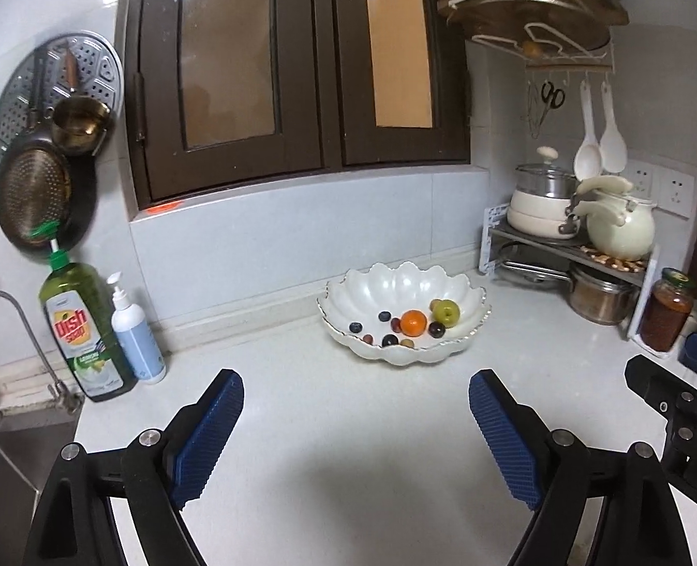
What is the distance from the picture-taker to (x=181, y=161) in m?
0.48

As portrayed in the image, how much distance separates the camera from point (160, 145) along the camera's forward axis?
454 millimetres

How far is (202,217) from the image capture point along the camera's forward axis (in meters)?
0.48

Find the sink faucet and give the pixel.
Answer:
(35, 343)

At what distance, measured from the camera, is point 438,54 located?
0.59 metres

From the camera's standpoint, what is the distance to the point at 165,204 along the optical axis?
48.5cm

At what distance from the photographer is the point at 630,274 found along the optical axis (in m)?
0.40

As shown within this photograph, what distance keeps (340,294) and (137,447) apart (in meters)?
0.52

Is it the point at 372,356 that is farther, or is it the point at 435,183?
the point at 435,183

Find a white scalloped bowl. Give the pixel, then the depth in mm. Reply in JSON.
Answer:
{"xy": [466, 297], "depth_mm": 544}

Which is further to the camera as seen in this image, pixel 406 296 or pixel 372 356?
pixel 406 296

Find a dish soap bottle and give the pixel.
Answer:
(82,328)

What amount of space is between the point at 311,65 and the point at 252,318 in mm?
498

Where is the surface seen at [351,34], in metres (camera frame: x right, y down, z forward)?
(0.002, -0.506, 0.504)

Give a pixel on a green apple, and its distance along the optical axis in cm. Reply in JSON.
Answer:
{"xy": [446, 313], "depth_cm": 51.2}

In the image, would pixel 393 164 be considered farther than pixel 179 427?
Yes

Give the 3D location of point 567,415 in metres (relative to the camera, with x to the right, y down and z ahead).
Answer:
(0.291, 0.177, 0.324)

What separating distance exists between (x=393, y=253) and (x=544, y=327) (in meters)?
0.34

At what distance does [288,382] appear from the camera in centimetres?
44.7

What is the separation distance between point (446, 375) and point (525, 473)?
1.296 ft

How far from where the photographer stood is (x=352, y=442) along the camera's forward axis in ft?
1.13
